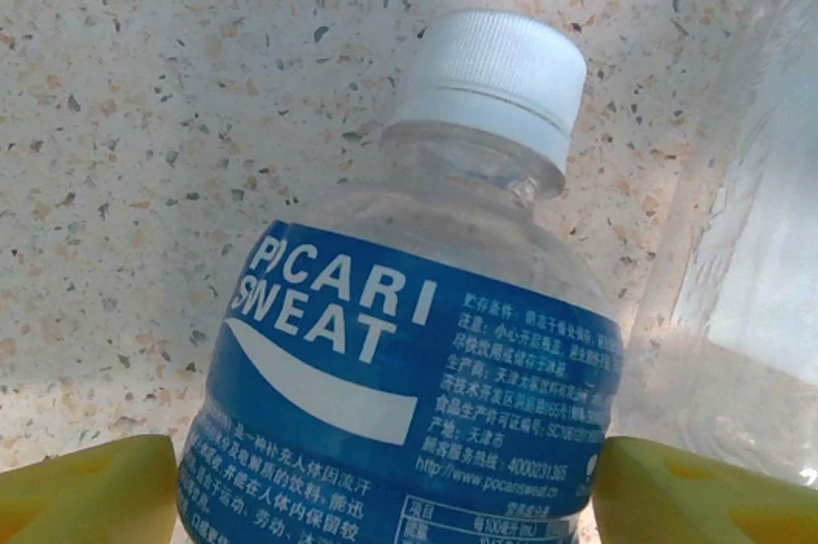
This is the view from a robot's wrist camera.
Getting the fingertips onto the blue-label bottle at (409, 404) requires moving 0.3 cm right, 2.1 cm up and 0.9 cm back.
